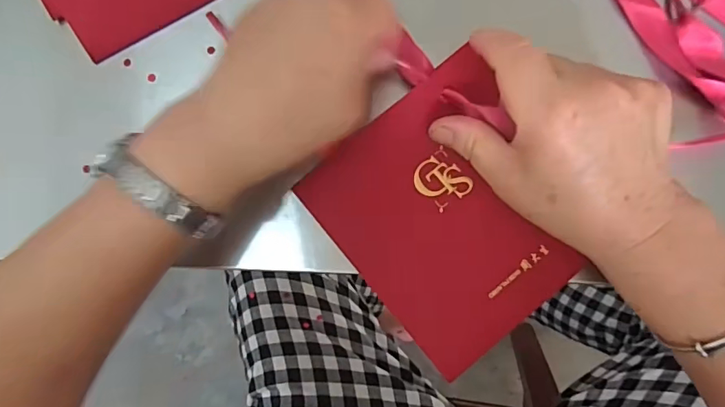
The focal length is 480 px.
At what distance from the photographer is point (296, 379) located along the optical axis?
1.523 ft

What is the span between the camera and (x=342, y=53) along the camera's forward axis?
0.222 m

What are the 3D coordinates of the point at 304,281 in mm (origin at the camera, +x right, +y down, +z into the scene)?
(-59, 79, 490)

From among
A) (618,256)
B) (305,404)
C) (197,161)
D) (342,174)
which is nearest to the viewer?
(197,161)

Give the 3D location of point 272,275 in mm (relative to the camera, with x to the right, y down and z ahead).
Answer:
(-91, 73, 489)

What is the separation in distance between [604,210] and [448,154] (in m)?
0.090

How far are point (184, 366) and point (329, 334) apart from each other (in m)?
0.733

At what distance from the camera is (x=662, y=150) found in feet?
0.758

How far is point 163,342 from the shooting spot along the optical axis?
43.49 inches

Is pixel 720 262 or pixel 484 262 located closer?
pixel 720 262

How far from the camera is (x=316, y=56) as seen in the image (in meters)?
0.215

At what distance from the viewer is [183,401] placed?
1040 millimetres

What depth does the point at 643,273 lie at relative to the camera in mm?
228

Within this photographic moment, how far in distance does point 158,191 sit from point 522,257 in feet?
0.627

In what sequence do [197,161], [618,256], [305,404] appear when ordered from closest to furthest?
1. [197,161]
2. [618,256]
3. [305,404]

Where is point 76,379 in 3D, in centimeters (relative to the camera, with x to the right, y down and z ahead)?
(-13.5, 8.3, 22.8)

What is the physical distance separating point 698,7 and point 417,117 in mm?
180

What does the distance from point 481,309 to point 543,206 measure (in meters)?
0.068

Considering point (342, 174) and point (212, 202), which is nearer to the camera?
point (212, 202)

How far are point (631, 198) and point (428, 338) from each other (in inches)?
4.88

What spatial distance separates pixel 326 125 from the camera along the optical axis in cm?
22.9

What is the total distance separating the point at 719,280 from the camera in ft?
0.716

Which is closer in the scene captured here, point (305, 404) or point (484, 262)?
point (484, 262)
